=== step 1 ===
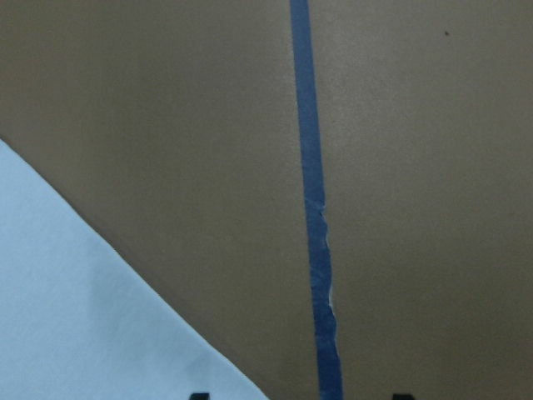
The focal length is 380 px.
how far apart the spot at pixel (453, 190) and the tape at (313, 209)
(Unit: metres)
0.067 m.
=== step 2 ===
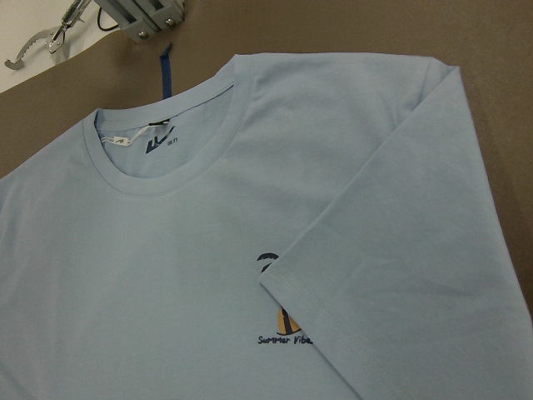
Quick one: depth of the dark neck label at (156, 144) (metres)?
0.362 m.
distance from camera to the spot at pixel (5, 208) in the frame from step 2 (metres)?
0.420 m.
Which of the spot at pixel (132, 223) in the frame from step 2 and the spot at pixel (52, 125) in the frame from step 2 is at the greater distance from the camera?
The spot at pixel (52, 125) in the frame from step 2.
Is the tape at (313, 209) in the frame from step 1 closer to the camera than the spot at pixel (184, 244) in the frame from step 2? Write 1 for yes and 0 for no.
1
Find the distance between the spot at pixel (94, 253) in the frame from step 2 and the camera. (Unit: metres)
0.352 m.
